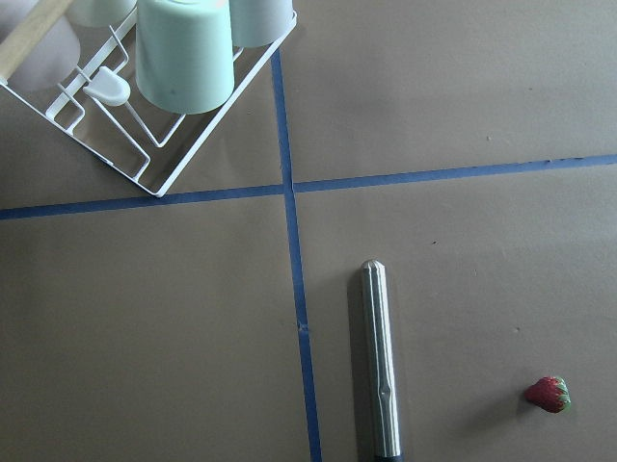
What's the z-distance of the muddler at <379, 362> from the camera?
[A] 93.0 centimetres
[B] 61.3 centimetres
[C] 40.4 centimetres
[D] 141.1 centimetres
[C]

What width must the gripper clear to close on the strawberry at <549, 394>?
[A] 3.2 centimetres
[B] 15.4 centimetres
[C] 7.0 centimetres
[A]

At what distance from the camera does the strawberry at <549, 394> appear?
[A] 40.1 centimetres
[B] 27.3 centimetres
[A]

